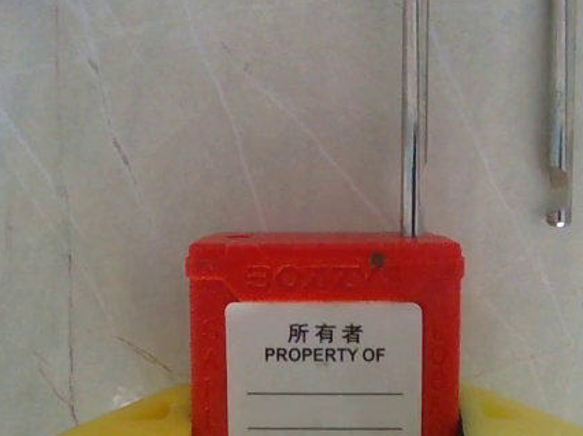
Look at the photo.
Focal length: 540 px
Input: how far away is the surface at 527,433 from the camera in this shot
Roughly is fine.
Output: 71 millimeters, roughly.
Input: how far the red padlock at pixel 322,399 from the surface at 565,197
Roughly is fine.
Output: The distance is about 55 millimeters.
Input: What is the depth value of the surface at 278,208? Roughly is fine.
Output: The surface at 278,208 sits about 93 millimeters away.
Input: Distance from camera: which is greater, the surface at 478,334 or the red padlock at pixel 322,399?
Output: It's the surface at 478,334.
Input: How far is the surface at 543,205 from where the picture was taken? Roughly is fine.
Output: I'd estimate 91 millimeters.
